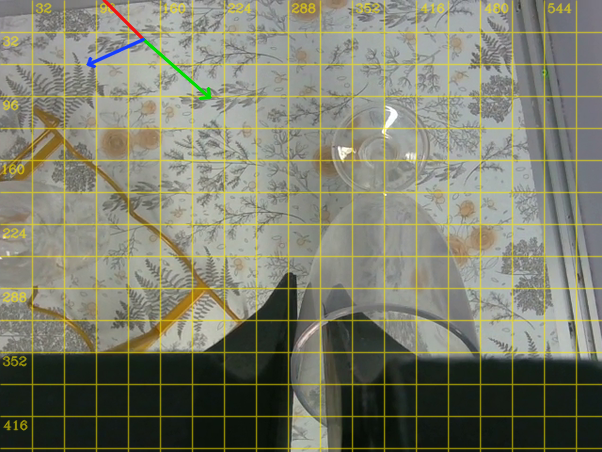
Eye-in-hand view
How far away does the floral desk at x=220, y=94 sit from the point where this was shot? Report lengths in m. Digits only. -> 0.507
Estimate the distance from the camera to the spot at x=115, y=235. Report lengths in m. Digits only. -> 0.494
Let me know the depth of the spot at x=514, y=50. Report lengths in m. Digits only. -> 0.501
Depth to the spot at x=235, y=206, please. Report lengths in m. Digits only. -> 0.492
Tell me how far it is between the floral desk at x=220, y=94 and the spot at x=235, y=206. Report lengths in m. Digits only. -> 0.141
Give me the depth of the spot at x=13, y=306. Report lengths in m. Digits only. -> 0.490
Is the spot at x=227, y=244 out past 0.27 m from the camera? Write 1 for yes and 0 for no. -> 1
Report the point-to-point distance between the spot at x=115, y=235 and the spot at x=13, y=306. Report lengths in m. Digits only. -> 0.146
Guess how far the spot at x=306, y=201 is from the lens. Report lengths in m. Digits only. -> 0.489
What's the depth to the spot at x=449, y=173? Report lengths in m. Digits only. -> 0.486
